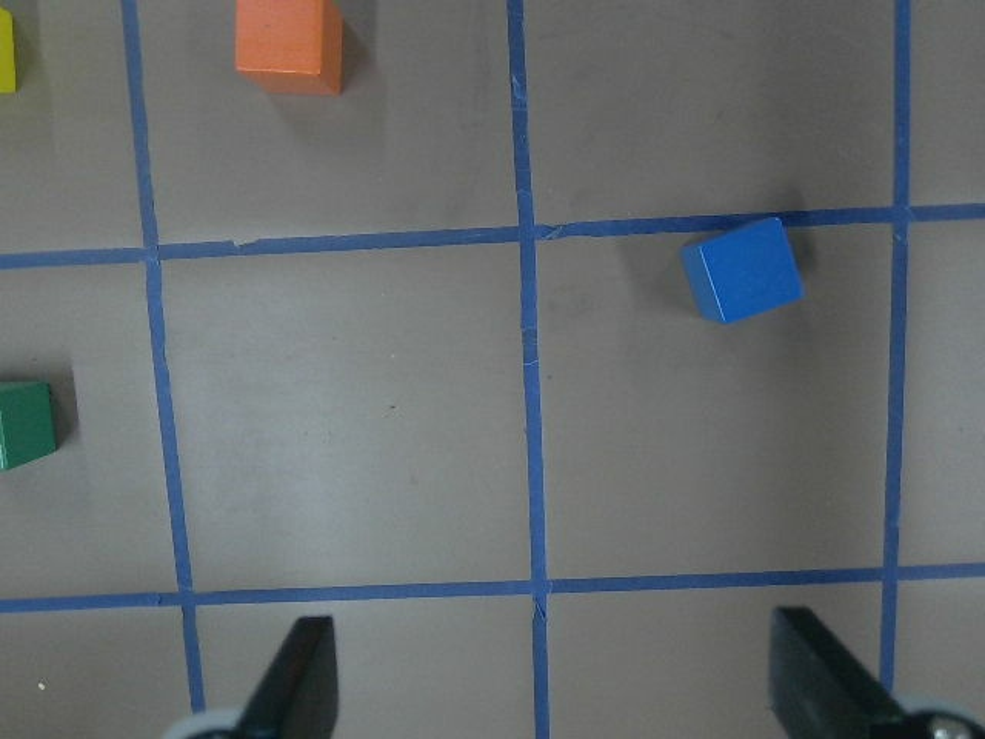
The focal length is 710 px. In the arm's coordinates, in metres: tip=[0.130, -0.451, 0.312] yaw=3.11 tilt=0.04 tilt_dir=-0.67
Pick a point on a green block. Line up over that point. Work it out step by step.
Green block: pixel (25, 401)
Spot straight below the gripper: (532, 424)
Offset right in the image ≈ -0.326 m
Offset up in the image ≈ 0.023 m
Image right, in the arm's axes = (cos(yaw), sin(yaw)) = (cos(3.11), sin(3.11)) = (-1.000, 0.032)
Image up, in the arm's axes = (-sin(yaw), cos(yaw)) = (-0.032, -1.000)
Move = offset right * image right + offset up * image up = -0.326 * (-1.000, 0.032) + 0.023 * (-0.032, -1.000) = (0.325, -0.033) m
Goal = tip + move = (0.130, -0.451) + (0.325, -0.033) = (0.455, -0.484) m
Distance to move = sqrt(0.325^2 + (-0.033)^2) = 0.327 m
Lined up to begin with (within 0.02 m)? 0.327 >= 0.02, so no
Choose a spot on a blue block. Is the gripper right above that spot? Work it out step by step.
Blue block: pixel (744, 276)
Spot straight below the gripper: (532, 424)
Offset right in the image ≈ 0.122 m
Offset up in the image ≈ 0.093 m
Image right, in the arm's axes = (cos(yaw), sin(yaw)) = (cos(3.11), sin(3.11)) = (-1.000, 0.032)
Image up, in the arm's axes = (-sin(yaw), cos(yaw)) = (-0.032, -1.000)
Move = offset right * image right + offset up * image up = 0.122 * (-1.000, 0.032) + 0.093 * (-0.032, -1.000) = (-0.125, -0.089) m
Goal = tip + move = (0.130, -0.451) + (-0.125, -0.089) = (0.005, -0.540) m
Distance to move = sqrt((-0.125)^2 + (-0.089)^2) = 0.153 m
Lined up (within 0.02 m)? 0.153 >= 0.02, so no
